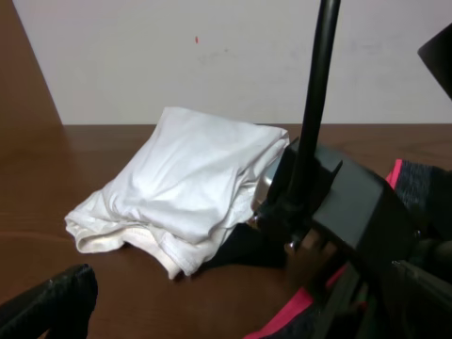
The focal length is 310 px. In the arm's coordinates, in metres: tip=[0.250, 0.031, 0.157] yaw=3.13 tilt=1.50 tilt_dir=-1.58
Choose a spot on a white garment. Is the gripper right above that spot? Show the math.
White garment: pixel (172, 205)
Spot straight below the gripper: below the image
Error right in the image ≈ -0.071 m
Error up in the image ≈ 0.170 m
Image right, in the arm's axes = (cos(yaw), sin(yaw)) = (cos(3.13), sin(3.13)) = (-1.000, 0.012)
Image up, in the arm's axes = (-sin(yaw), cos(yaw)) = (-0.012, -1.000)
Move = error right × image right + error up × image up = -0.071 × (-1.000, 0.012) + 0.170 × (-0.012, -1.000) = (0.069, -0.171) m
Target = tip + move = (0.250, 0.031) + (0.069, -0.171) = (0.319, -0.140) m
Distance to move = √(0.069² + (-0.171)²) = 0.184 m
Lined up (within 0.02 m)? 0.184 ≥ 0.02, so no
